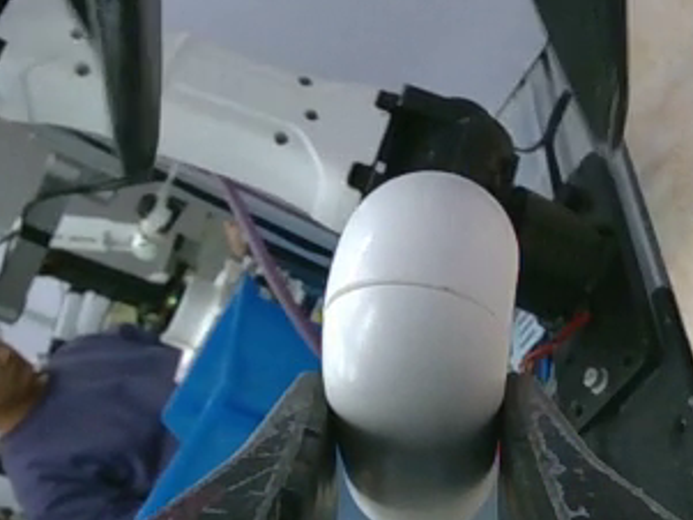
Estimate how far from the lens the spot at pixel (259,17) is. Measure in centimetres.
80.7 centimetres
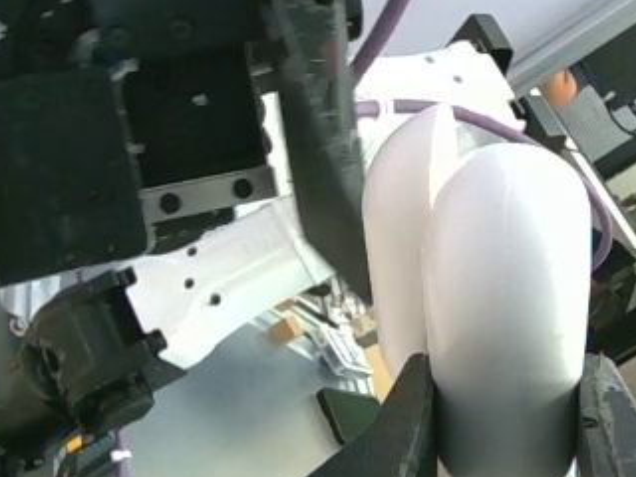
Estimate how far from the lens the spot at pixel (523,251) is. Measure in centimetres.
11.1 centimetres
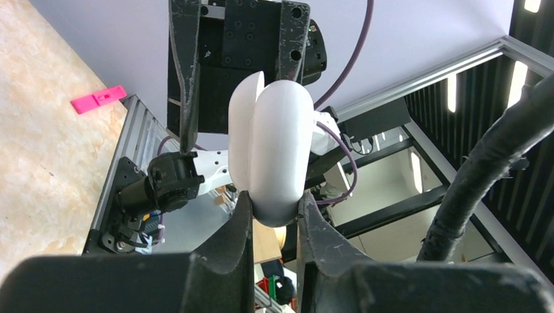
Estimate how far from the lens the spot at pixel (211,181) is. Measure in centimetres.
52.3 centimetres
